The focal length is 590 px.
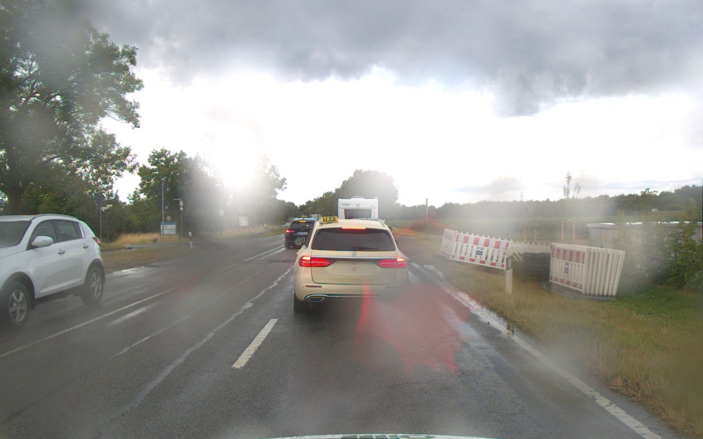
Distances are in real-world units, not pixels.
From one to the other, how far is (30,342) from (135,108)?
2359cm

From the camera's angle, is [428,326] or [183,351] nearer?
[183,351]

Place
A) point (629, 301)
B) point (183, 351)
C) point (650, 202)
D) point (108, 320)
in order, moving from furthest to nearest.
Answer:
point (650, 202) → point (629, 301) → point (108, 320) → point (183, 351)

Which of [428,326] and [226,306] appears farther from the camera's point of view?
[226,306]

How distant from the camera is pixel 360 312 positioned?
8.58 meters

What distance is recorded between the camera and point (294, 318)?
29.4ft

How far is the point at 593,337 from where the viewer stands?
6.82 metres

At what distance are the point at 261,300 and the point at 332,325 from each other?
2995 millimetres

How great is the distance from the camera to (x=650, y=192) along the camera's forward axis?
14.8m

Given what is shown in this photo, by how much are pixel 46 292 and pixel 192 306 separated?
2237 millimetres

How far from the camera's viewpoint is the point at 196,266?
65.4 ft

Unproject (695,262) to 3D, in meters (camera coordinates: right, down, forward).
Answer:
(7.38, 0.97, 12.91)

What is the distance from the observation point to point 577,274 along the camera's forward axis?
14.0m

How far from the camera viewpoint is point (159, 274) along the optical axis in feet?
55.6

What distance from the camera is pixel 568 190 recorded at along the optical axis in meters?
27.8

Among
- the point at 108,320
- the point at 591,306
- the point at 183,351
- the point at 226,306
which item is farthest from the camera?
the point at 591,306

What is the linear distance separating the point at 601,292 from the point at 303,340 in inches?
338

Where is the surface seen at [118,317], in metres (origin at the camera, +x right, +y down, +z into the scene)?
(-3.75, 1.52, 9.27)

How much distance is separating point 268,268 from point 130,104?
15.4m

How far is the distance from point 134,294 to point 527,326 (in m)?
8.14

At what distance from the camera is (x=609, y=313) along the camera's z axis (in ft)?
33.9

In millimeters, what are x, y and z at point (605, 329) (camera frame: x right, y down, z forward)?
(3108, 1351, 7401)
